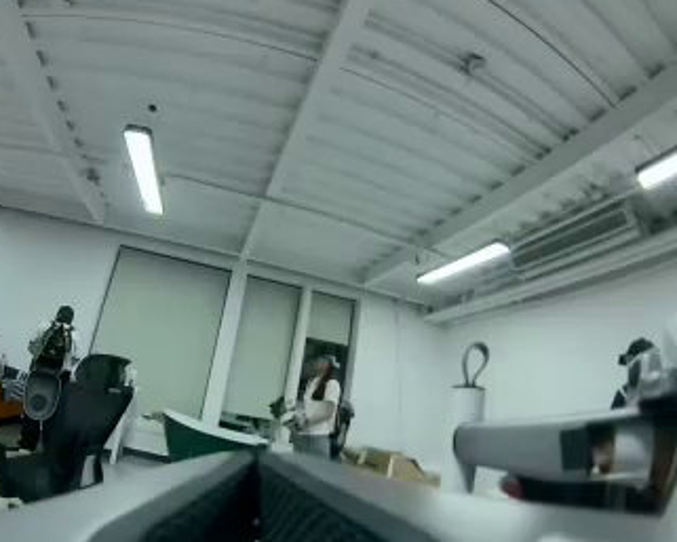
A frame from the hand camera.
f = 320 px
Estimate how far from the lens the point at (340, 342) is. Measure in meters.
=> 4.28 meters
Estimate the camera's range to the point at (530, 161). Measure in meters.
=> 2.26 meters
Find the depth of the point at (32, 188). Measure in meters.
=> 2.58 meters
What's the range from the camera to the point at (435, 180)? Measure in meters.
=> 2.58 meters
Where along the depth axis is the point at (427, 273), counting from the camera? Measure in meters.
=> 3.50 meters
